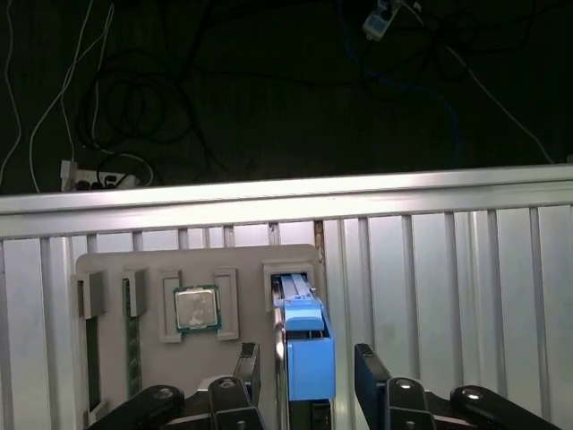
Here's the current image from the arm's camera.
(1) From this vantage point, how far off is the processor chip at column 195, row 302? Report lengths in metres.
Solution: About 0.289 m
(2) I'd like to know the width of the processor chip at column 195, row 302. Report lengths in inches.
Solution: About 1.4 in
